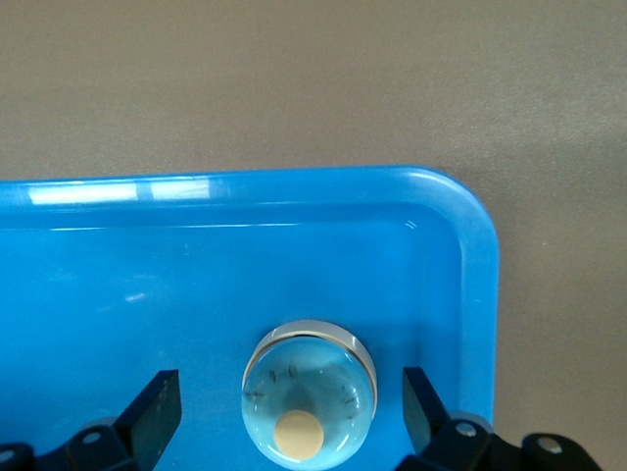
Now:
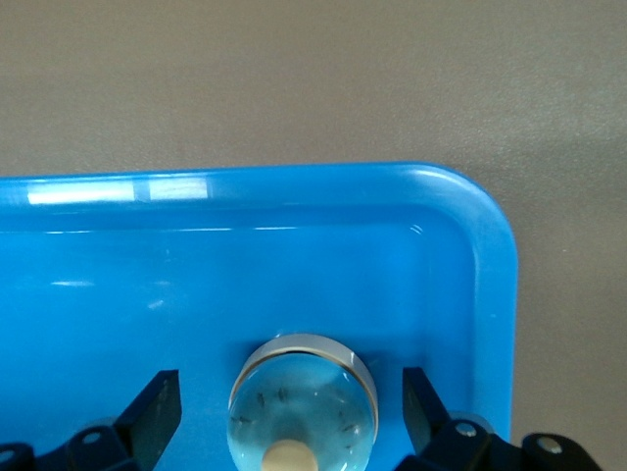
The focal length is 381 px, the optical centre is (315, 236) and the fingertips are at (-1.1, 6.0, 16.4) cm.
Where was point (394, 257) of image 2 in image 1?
[390, 250]
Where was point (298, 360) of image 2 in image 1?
[305, 342]
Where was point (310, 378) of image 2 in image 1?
[316, 358]
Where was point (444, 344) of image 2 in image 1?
[434, 328]
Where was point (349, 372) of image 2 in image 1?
[350, 353]
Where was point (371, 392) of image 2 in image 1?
[371, 371]
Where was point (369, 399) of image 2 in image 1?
[369, 377]
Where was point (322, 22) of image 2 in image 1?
[326, 38]
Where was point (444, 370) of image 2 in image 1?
[435, 354]
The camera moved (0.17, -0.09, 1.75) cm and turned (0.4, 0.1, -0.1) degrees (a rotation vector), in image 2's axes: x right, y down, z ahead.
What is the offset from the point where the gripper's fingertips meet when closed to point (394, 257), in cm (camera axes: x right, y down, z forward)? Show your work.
Same point in image 1: (390, 250)
Lens distortion: small
Without the rotation = (390, 250) rotated by (-0.4, -0.1, 0.1) degrees = (389, 253)
Shift in x = 389 - 394 = -5 px, too small to triangulate
Depth ≈ 15.6 cm
Right of the camera = (x - centre x) × depth / focal length = (394 - 315) × 15.6 / 381 = 3.2 cm
Down from the camera = (y - centre y) × depth / focal length = (257 - 236) × 15.6 / 381 = 0.9 cm
Offset = (right, down, depth) - fingertips = (3.2, 0.9, 15.6) - (-1.1, 6.0, 16.4) = (4.3, -5.1, -0.8) cm
Would the fingertips close on that exact spot? no
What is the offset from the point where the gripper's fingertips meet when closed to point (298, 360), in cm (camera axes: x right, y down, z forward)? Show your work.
Same point in image 1: (305, 342)
Lens distortion: small
Without the rotation = (305, 342) rotated by (-0.4, -0.1, 0.1) degrees = (304, 345)
Shift in y = 345 - 360 = -15 px
Pixels from centre = 345 - 236 = 109 px
Depth = (focal length × move down - pixels from centre × move ahead) / shift = (381 × (-0.09) - 109 × 1.75) / (-15) = (-34.29 - 190.75) / (-15) = -225.04 / (-15) = 15.0 cm
Right of the camera = (x - centre x) × depth / focal length = (298 - 315) × 15.0 / 381 = -0.7 cm
Down from the camera = (y - centre y) × depth / focal length = (360 - 236) × 15.0 / 381 = 4.9 cm
Offset = (right, down, depth) - fingertips = (-0.7, 4.9, 15.0) - (-1.1, 6.0, 16.4) = (0.4, -1.1, -1.4) cm
Would the fingertips close on that exact spot? maybe
